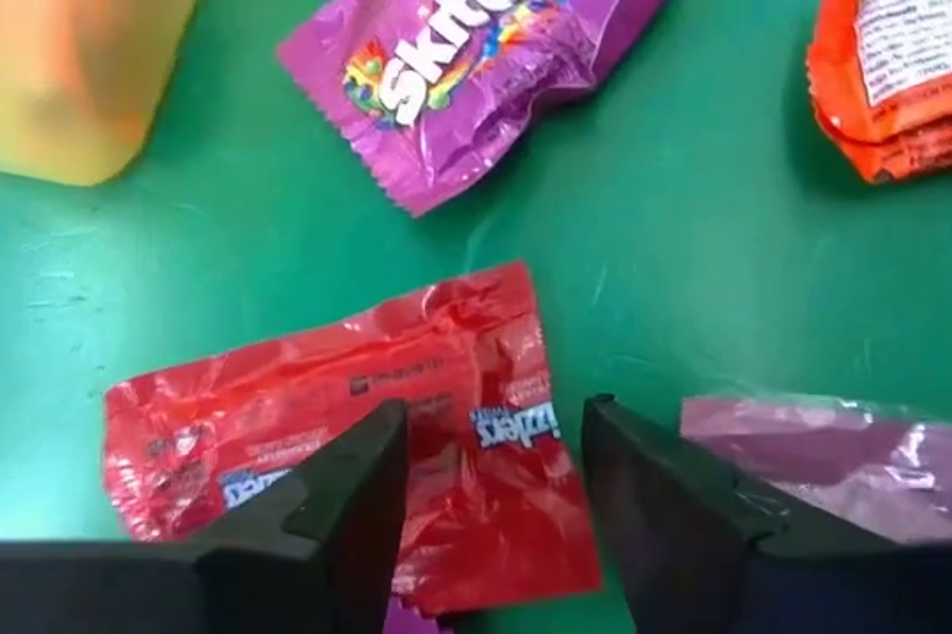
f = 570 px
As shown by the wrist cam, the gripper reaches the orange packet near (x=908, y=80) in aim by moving up.
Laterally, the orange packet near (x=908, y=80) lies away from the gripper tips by 2.6 inches right.
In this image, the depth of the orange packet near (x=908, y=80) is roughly 3.7 inches.
